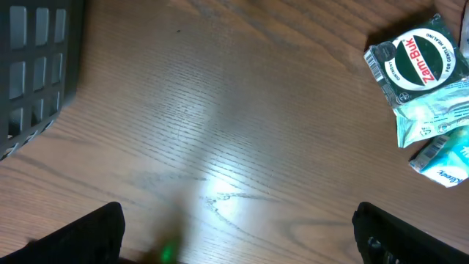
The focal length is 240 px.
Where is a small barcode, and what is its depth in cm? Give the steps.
Location: (370, 59)
Opposite edges: (367, 52), (380, 79)
Apparent span = sqrt((380 - 367)^2 + (79 - 52)^2) = 30 px
True span: about 2.9 cm
Depth = focal length * true span / apparent span = 240 * 2.9 / 30 = 23.2 cm
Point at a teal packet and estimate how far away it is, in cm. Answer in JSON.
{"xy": [440, 162], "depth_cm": 25.8}
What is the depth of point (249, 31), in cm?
23.6
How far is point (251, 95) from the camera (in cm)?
26.2
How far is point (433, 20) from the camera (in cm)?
21.3
